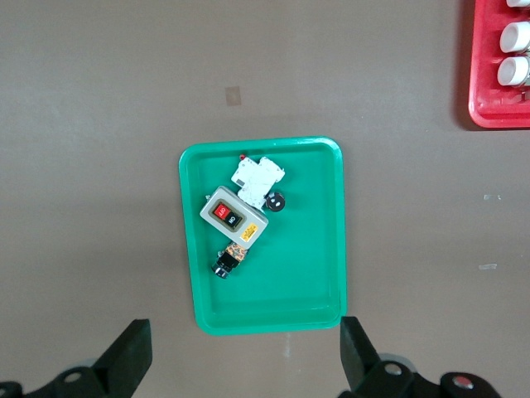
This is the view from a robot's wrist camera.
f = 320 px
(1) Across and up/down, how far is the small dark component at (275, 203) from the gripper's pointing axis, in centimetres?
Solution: Move 2.2 cm to the right and 3.1 cm up.
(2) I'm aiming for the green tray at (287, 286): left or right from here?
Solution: Easy: right.
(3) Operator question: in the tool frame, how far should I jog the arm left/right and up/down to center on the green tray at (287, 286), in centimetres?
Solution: The sideways and vertical offset from the gripper's axis to the green tray at (287, 286) is 4.6 cm to the right and 12.4 cm down.
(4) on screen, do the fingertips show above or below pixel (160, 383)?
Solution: In the photo, the fingertips are above pixel (160, 383).
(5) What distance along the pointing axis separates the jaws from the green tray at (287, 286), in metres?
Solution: Around 0.403 m forward.
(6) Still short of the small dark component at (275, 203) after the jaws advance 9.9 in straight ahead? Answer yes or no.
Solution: yes
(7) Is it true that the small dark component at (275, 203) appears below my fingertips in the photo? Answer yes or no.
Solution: No.
